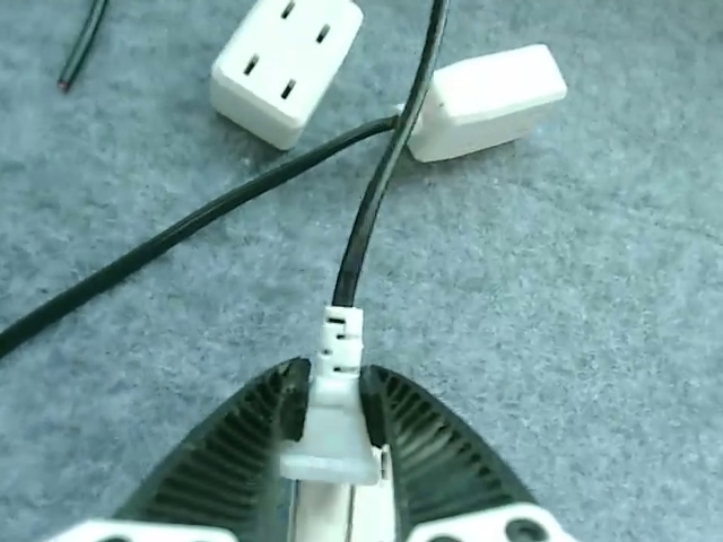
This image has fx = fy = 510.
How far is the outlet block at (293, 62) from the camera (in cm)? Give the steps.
Real size ≈ 2.9 cm
Edge pixels: (237, 29), (330, 84)
Size in the image = √((330 − 237)² + (84 − 29)²) = 108 px
Distance = focal length × real size ÷ size in the image = 510 × 2.9 ÷ 108 = 13.7 cm
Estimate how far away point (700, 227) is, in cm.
20.8
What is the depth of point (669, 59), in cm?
22.3
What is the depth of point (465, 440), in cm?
9.5
